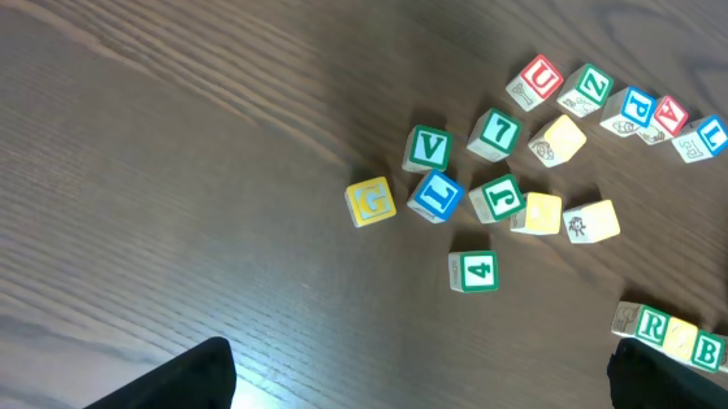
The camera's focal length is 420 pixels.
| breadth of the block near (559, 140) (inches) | 1.6 |
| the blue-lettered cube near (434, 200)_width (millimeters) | 34 |
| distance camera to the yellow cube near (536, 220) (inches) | 13.4 |
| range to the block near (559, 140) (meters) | 0.350 |
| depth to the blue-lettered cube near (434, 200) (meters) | 0.321 |
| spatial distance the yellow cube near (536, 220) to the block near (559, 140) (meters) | 0.070 |
